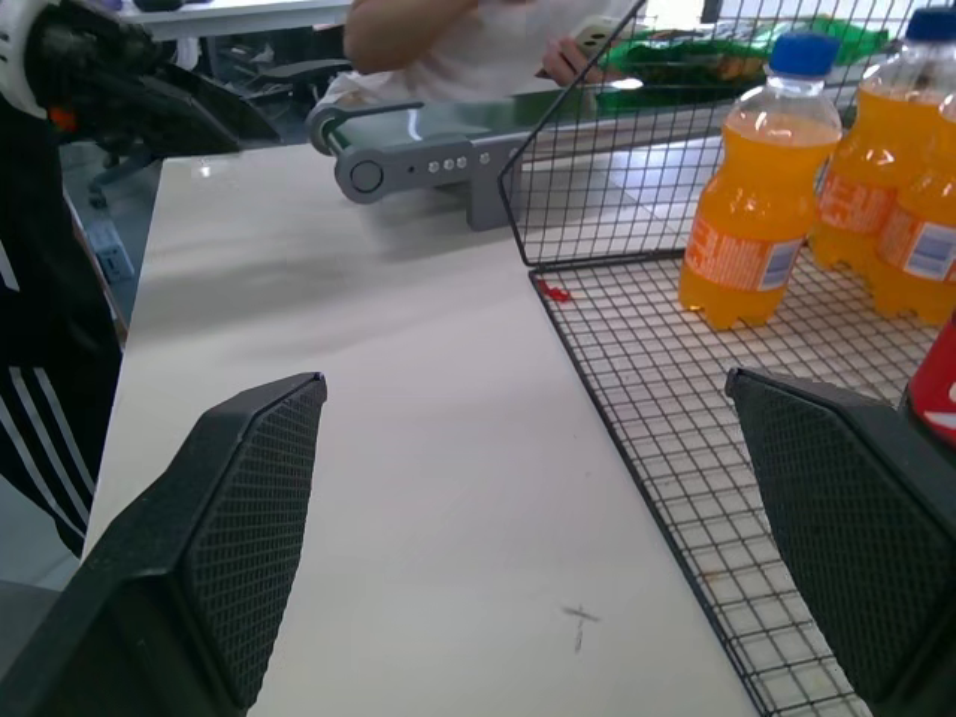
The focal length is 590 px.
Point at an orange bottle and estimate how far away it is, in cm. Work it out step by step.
Position in the image: (746, 209)
Edge pixels: (717, 329), (816, 34)
Span in pixels = √((816 − 717)² + (329 − 34)²) = 311 px
Physical span ≈ 16.0 cm
Depth = focal length × physical span / span in pixels = 590 × 16.0 / 311 = 30.4 cm
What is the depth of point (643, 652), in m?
0.211
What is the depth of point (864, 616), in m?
0.067
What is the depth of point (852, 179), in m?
0.377
